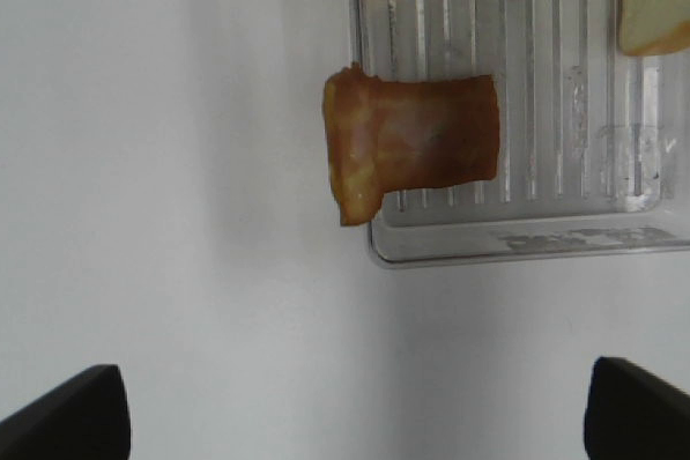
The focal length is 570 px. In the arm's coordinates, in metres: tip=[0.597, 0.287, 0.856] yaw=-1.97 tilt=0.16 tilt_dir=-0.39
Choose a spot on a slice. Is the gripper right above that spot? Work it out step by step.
Slice: pixel (655, 26)
Going straight down, the gripper lands at: (352, 268)
Error right in the image: about 0.106 m
Error up in the image: about 0.096 m
Image right, in the arm's axes = (cos(yaw), sin(yaw)) = (cos(-1.97), sin(-1.97)) = (-0.389, -0.921)
Image up, in the arm's axes = (-sin(yaw), cos(yaw)) = (0.921, -0.389)
Move = error right * image right + error up * image up = 0.106 * (-0.389, -0.921) + 0.096 * (0.921, -0.389) = (0.047, -0.135) m
New position = tip + move = (0.597, 0.287) + (0.047, -0.135) = (0.644, 0.152) m
Distance to move = sqrt(0.047^2 + (-0.135)^2) = 0.143 m
Lined up (within 0.02 m)? 0.143 >= 0.02, so no
